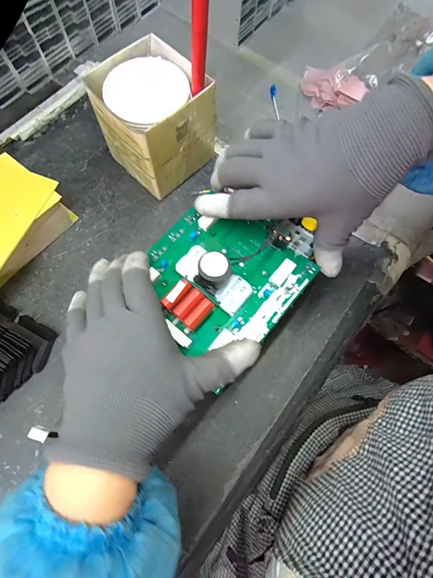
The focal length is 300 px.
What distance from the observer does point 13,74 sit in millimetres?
439

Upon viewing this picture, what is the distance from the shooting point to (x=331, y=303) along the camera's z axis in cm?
35.5

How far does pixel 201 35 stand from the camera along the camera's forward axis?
0.27 m

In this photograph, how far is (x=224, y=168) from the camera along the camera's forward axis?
254 mm

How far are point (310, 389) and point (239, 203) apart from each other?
216 millimetres

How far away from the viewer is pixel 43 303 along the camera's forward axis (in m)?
0.35

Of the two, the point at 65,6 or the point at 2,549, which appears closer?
the point at 2,549

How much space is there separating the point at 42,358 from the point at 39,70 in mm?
439

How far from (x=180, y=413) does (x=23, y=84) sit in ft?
1.80

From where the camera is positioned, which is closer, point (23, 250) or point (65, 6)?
point (23, 250)

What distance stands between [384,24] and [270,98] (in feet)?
1.08

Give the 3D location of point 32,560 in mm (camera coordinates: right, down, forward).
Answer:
(-88, 130, 144)

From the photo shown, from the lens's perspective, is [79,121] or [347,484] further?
[79,121]

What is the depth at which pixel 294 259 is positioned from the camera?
26.2 centimetres

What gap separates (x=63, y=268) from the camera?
0.37 meters

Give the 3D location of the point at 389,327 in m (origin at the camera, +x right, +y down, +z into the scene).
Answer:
(0.422, 0.094, 0.735)

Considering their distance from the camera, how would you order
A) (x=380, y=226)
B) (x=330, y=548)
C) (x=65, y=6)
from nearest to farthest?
(x=330, y=548) < (x=380, y=226) < (x=65, y=6)

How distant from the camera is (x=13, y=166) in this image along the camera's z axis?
0.35 meters

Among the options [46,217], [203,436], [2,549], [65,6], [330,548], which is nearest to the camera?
[2,549]

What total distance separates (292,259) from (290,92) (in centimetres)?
36.1

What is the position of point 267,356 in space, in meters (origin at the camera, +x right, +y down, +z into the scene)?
(0.056, 0.075, 0.333)

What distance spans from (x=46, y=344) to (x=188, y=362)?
0.666 feet

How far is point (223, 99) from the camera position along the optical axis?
466 millimetres
